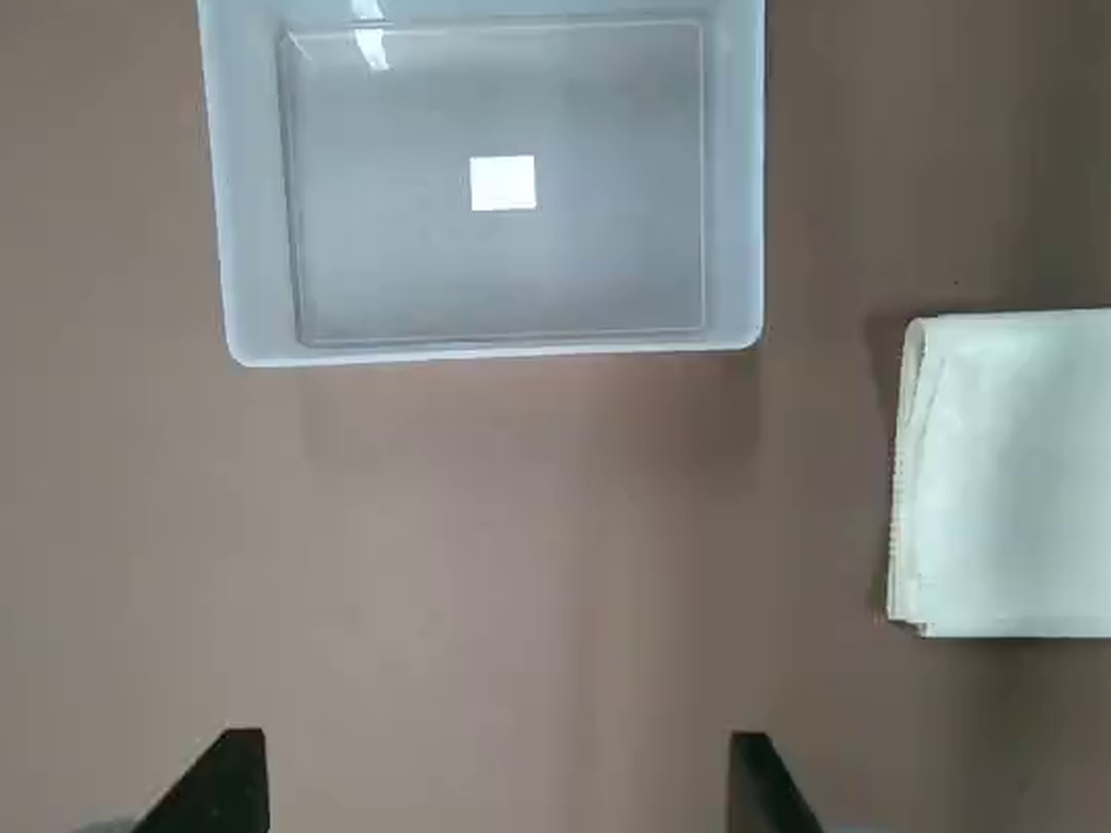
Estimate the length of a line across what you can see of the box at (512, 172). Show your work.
Actual span ~ 32.9 cm
Edge pixels: (215, 172), (761, 172)
Span in the image = 761 - 215 = 546 px
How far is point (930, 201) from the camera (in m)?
0.562
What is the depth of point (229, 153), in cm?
48.5
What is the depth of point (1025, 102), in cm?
55.1
